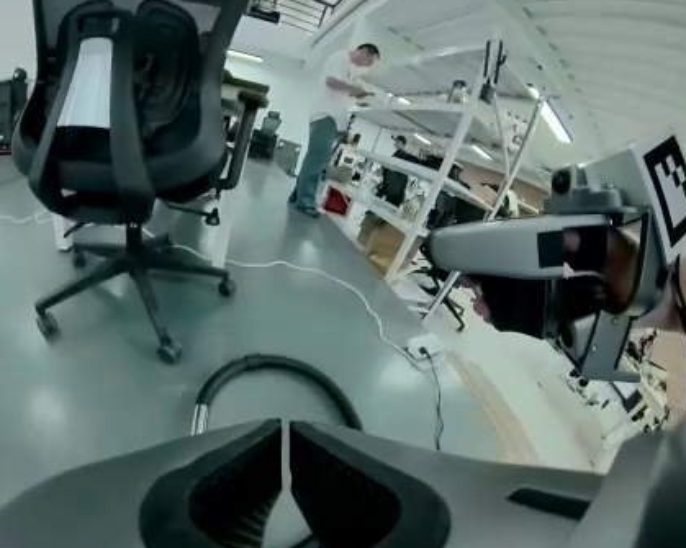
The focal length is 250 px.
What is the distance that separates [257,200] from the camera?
2305mm

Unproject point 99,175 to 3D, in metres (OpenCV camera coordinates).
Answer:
(-0.423, -0.196, 0.301)

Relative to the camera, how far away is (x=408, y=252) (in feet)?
5.875

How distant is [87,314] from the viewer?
0.502m

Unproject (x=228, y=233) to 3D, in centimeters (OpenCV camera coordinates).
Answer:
(-46.3, -17.8, 94.3)

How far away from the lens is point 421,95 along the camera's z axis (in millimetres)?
2388

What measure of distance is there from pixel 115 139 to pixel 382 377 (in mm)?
990

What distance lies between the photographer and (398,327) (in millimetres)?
1215

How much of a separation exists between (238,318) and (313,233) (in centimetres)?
128.4

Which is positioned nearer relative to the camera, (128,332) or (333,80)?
(128,332)

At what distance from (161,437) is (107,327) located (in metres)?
0.393

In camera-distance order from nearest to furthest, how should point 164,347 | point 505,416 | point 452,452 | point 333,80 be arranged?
1. point 164,347
2. point 452,452
3. point 505,416
4. point 333,80

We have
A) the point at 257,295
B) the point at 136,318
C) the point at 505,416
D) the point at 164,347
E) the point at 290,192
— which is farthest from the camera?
the point at 290,192

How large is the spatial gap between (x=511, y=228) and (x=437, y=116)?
6.439 ft

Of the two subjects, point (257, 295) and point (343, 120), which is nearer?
point (257, 295)

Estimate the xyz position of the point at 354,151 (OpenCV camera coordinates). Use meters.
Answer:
(0.146, -1.235, 2.435)

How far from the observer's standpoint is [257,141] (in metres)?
4.957

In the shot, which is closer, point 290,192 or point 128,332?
point 128,332

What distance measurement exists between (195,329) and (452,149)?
158.5 centimetres

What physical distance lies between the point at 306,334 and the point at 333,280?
520 millimetres

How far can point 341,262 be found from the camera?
1655mm

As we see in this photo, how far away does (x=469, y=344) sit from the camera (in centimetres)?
207.0

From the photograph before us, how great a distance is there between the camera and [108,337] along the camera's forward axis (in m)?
0.488
